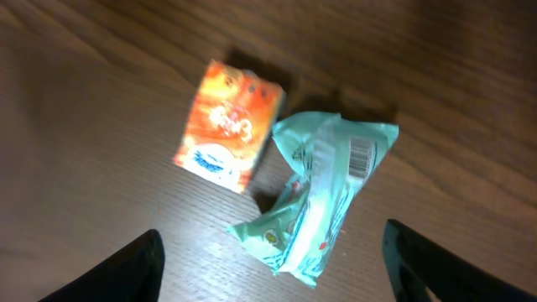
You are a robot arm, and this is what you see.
1. How big is the sideways gap from the hand to the orange snack packet @ (237, 101), and which way, in m? Roughly is fine.
0.02m left
2. How big is the sideways gap from the hand to the teal packet @ (332, 148), and which way, in m? Roughly is fine.
0.04m right
3. Estimate how much forward motion is left before the fingertips draw level with the teal packet @ (332, 148). Answer in m. Roughly is fine.
0.07m
4. How much further along its pointing direction must the tool tip go to reach the level of the orange snack packet @ (237, 101), in m? Roughly is fine.
0.10m
5. For the orange snack packet @ (237, 101), give the up-or-down offset from the gripper's boresight in the wrist image. Answer in m. Roughly is fine.
0.03m up
